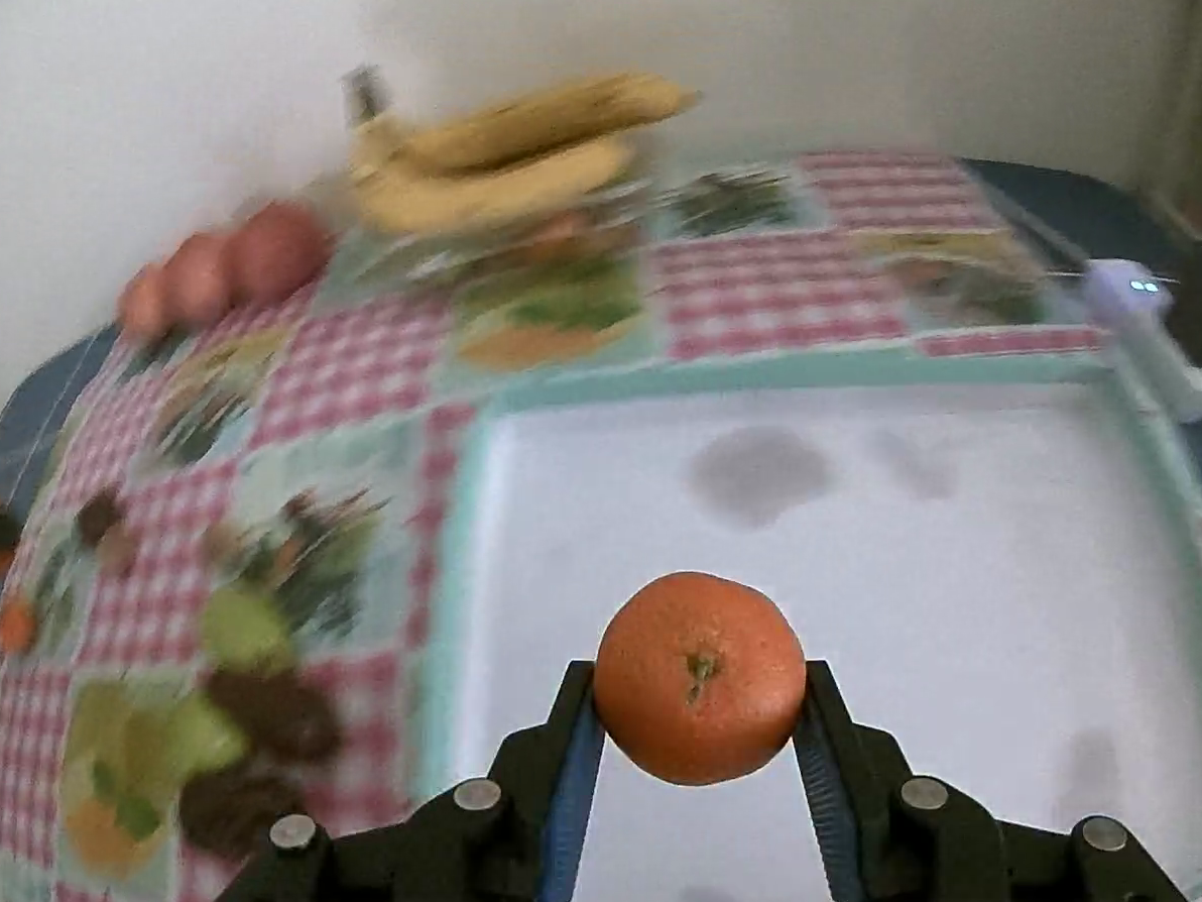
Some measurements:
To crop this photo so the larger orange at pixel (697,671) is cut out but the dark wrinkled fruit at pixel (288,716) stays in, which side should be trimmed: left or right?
Right.
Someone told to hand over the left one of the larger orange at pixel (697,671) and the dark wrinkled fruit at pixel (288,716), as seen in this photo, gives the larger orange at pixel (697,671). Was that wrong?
Yes.
